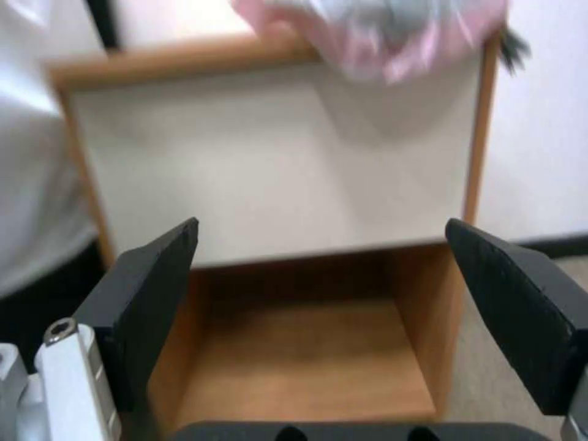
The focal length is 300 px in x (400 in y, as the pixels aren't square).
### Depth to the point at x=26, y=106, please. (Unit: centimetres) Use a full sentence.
The depth of the point at x=26, y=106 is 28.7 centimetres.

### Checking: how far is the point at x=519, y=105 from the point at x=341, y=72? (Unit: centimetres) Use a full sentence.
The distance from the point at x=519, y=105 to the point at x=341, y=72 is 52.3 centimetres.

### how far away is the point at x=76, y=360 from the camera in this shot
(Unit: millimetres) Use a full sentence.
The point at x=76, y=360 sits 63 millimetres from the camera.

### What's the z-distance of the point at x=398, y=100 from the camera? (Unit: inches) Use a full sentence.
The point at x=398, y=100 lies at roughly 9.9 inches from the camera.

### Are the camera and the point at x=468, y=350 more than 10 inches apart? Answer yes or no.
Yes

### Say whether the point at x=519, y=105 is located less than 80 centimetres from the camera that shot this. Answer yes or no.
Yes

